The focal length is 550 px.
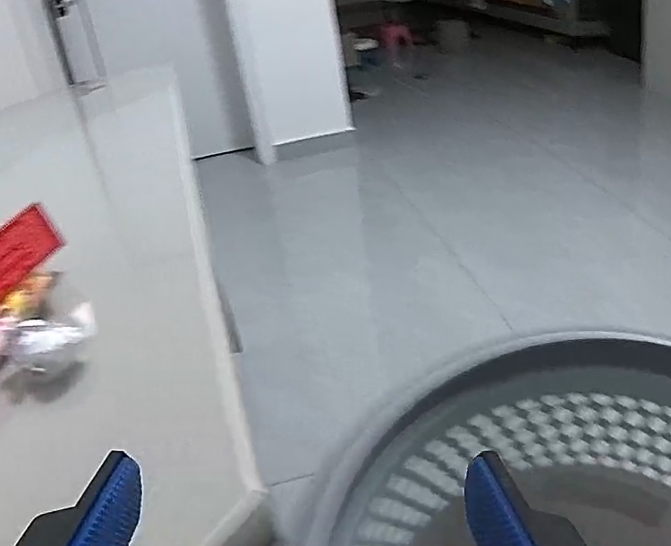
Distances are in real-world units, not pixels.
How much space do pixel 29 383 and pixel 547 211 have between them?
6.012ft

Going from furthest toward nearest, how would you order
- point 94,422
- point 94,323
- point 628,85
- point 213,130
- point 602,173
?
point 628,85 > point 213,130 > point 602,173 > point 94,323 > point 94,422

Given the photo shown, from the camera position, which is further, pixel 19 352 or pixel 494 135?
pixel 494 135

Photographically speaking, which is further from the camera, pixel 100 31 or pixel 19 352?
pixel 100 31

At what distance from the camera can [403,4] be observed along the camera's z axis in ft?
15.53

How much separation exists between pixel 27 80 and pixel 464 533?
2.35 m

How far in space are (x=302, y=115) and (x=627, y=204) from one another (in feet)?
4.71

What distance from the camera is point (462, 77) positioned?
333.4 cm

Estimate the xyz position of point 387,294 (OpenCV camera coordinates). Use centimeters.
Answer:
(14.7, 6.0, 154.0)

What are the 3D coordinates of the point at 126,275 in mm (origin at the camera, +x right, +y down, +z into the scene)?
(-129, 0, 324)

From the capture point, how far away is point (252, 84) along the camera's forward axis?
2.31m

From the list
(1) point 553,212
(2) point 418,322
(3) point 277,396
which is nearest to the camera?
(3) point 277,396

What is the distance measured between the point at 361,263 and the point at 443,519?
1408 mm

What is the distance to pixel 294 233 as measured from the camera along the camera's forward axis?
190.6cm

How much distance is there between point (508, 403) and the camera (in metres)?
0.27

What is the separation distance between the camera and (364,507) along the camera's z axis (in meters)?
0.22

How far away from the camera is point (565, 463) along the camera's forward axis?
0.954 feet

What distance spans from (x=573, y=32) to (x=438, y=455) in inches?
176.93

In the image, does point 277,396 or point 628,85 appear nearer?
point 277,396

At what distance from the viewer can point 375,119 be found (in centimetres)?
279.1

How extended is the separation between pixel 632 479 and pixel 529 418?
0.09 m

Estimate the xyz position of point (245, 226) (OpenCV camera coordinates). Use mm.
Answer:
(-328, -175, 2002)

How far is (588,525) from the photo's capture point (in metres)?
0.30
